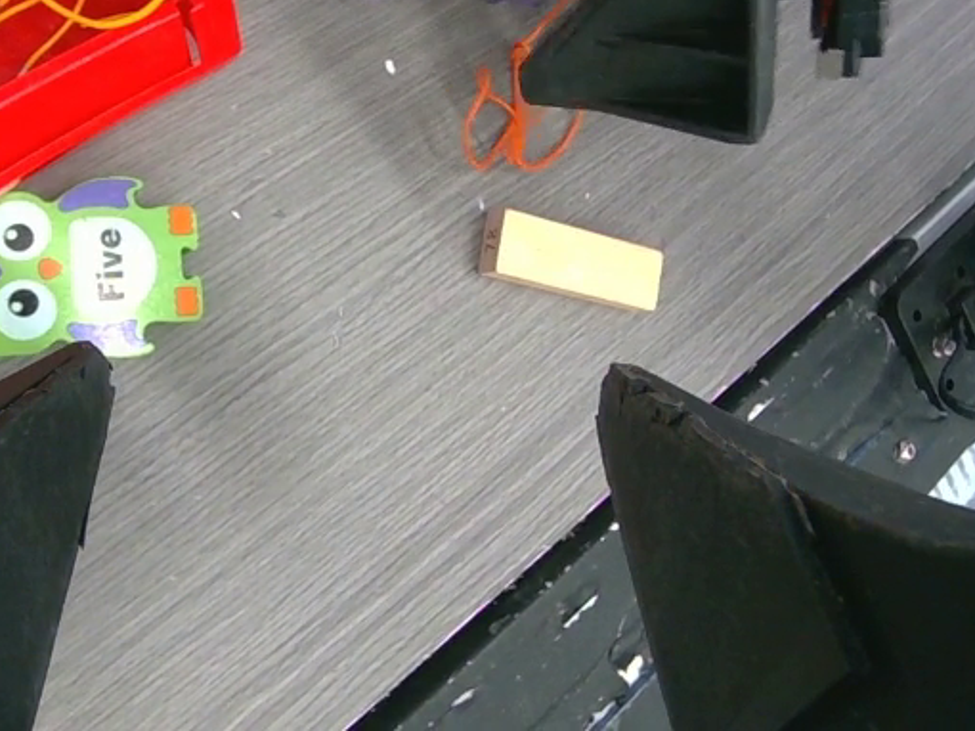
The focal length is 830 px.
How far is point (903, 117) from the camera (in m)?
0.411
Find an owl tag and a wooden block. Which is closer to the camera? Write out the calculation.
Owl tag: at (73, 276), depth ≈ 24.3 cm
Wooden block: at (568, 261), depth ≈ 31.4 cm
Comparison: 24.3 < 31.4
Closer to the camera: owl tag
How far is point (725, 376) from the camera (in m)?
0.359
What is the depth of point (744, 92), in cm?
22.6
